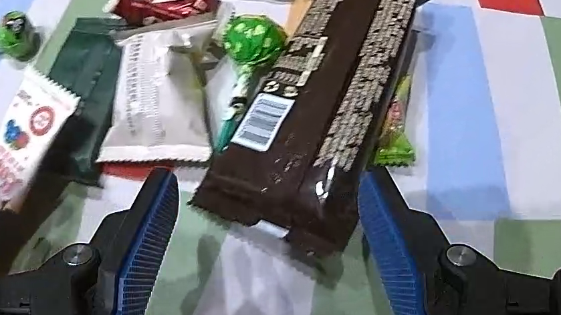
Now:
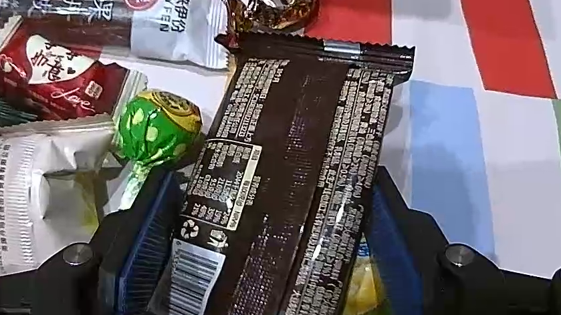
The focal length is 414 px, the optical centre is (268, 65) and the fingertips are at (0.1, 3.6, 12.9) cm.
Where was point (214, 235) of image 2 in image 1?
[288, 89]
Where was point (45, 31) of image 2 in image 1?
out of view
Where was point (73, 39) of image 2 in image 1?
out of view
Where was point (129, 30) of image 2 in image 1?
out of view
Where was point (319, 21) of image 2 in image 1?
out of view
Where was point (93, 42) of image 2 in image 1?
out of view
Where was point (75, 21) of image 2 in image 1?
out of view
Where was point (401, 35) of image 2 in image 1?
out of view
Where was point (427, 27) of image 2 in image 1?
out of view
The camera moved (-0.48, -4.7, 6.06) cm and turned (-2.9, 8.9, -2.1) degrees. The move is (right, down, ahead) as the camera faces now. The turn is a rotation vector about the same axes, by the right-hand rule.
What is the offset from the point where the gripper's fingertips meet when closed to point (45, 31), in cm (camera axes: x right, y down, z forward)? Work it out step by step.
In image 1: out of view, so can't triangulate
Depth ≈ 13.9 cm
Right of the camera ≈ -8.4 cm
Down from the camera ≈ -1.3 cm
From the fingertips = (right, down, depth) - fingertips = (-8.4, -1.3, 13.9) - (0.1, 3.6, 12.9) = (-8.5, -4.9, 1.0) cm
Would closing now pinch that exact spot? no
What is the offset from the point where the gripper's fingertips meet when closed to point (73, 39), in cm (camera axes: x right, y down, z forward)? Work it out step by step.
In image 1: out of view, so can't triangulate
Depth ≈ 14.2 cm
Right of the camera ≈ -7.2 cm
Down from the camera ≈ -1.0 cm
From the fingertips = (right, down, depth) - fingertips = (-7.2, -1.0, 14.2) - (0.1, 3.6, 12.9) = (-7.3, -4.6, 1.3) cm
Would closing now pinch that exact spot? no
